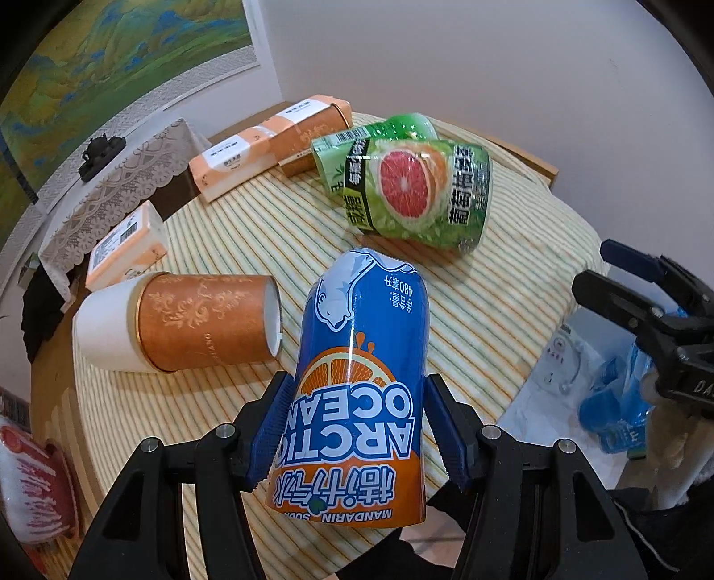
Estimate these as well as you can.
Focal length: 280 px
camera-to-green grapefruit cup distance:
16.3 cm
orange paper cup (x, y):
(188, 326)
